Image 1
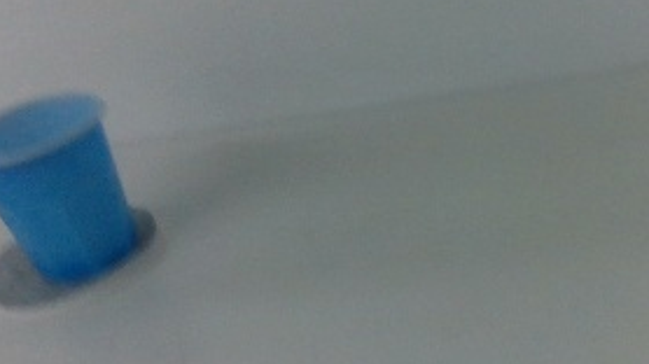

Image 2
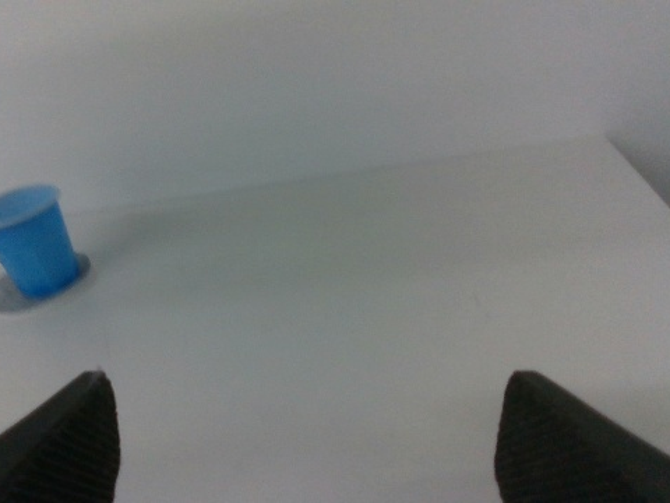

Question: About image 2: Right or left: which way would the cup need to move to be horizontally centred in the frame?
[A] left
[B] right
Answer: B

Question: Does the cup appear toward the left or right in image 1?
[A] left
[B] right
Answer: A

